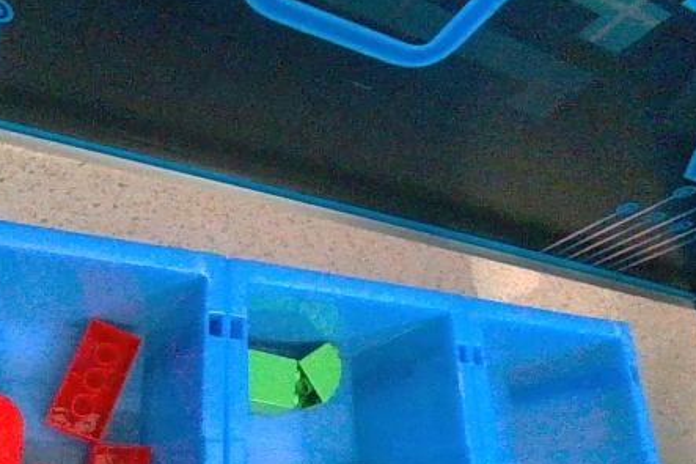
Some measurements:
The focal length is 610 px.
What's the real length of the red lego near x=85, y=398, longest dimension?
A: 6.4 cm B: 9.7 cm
A
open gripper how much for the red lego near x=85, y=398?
3.2 cm
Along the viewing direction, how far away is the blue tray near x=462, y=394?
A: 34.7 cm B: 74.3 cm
A
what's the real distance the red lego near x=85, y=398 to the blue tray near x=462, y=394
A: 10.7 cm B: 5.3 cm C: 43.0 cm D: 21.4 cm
D
